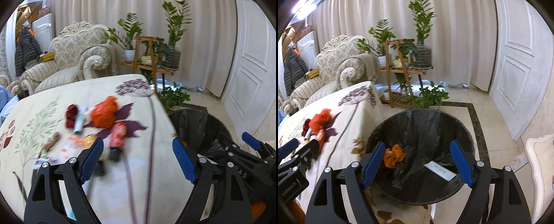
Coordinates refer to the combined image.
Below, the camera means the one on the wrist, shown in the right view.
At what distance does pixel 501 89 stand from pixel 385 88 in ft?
5.60

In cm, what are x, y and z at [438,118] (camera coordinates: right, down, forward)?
(6.4, 0.8, 31.7)

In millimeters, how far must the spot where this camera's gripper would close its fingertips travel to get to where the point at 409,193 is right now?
150

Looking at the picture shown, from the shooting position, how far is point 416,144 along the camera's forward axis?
0.32 m

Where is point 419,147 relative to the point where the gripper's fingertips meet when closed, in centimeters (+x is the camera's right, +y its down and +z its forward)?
(0.6, 6.1, 18.8)

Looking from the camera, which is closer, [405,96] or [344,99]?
[344,99]

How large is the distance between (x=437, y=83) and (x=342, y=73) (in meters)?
1.31

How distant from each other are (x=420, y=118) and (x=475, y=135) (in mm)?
793

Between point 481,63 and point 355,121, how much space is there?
161.7 cm

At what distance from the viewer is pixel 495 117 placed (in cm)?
103.7

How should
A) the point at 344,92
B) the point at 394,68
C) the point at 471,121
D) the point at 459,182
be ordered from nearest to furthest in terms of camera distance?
the point at 459,182, the point at 344,92, the point at 394,68, the point at 471,121

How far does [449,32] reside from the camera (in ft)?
3.32

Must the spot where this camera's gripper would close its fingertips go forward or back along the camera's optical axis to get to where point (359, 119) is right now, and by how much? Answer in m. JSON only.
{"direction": "forward", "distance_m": 0.082}

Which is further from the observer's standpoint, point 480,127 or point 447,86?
point 447,86

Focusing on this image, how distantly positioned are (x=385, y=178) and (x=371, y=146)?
0.09m

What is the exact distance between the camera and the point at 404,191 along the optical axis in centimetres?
20.0

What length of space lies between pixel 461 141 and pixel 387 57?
92.9 cm

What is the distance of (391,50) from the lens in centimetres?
94.5

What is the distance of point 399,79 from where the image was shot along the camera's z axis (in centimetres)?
101.0

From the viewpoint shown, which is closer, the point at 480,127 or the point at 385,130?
the point at 385,130

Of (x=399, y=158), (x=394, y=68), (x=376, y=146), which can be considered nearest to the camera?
(x=376, y=146)

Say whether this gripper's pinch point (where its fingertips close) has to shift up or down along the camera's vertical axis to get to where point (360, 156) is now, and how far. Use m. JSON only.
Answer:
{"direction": "down", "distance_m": 0.035}

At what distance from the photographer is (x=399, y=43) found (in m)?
0.71

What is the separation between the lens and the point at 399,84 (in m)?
1.04

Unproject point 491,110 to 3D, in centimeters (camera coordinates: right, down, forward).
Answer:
(96.7, -7.0, 113.0)

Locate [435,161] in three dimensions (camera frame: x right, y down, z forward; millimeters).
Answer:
(57, 140, 301)

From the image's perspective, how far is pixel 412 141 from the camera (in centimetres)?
31.5
